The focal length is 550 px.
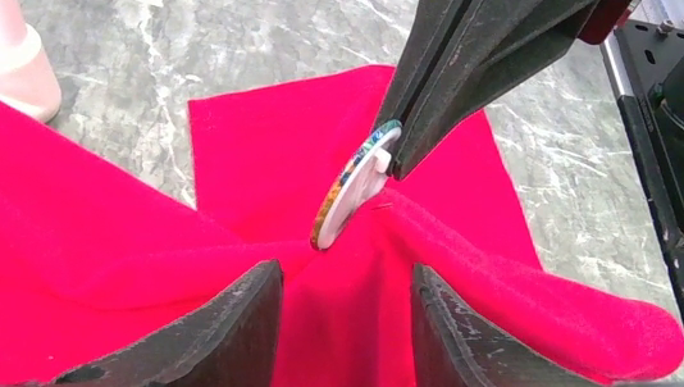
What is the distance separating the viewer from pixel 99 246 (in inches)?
9.39

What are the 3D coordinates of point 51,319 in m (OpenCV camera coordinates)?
(-0.118, 0.052, 0.228)

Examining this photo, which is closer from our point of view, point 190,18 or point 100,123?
point 100,123

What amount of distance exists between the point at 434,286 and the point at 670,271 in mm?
242

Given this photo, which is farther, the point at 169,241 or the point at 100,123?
the point at 100,123

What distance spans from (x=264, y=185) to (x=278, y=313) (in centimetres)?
14.7

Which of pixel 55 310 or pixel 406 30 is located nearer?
pixel 55 310

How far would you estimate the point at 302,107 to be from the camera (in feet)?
1.07

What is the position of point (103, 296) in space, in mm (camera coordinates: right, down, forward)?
(-96, 42, 227)

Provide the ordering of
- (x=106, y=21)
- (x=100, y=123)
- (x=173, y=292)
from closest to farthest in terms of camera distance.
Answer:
(x=173, y=292), (x=100, y=123), (x=106, y=21)

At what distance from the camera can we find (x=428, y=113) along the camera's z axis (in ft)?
0.51

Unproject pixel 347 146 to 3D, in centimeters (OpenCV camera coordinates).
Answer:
(0.4, -2.5, 30.0)

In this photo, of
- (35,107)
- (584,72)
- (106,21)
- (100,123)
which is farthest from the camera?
(584,72)

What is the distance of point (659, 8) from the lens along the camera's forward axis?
45.6 centimetres

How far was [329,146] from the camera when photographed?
0.999 feet

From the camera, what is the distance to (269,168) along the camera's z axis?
296 millimetres

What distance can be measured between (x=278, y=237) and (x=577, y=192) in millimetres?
179

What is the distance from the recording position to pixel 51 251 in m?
0.23

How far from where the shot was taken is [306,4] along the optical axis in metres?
0.39

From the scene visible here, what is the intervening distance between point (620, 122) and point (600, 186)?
0.07 metres

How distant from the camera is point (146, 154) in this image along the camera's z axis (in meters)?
0.30

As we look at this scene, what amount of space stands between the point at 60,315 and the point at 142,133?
11.2 cm

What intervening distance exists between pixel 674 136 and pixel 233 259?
0.29 metres
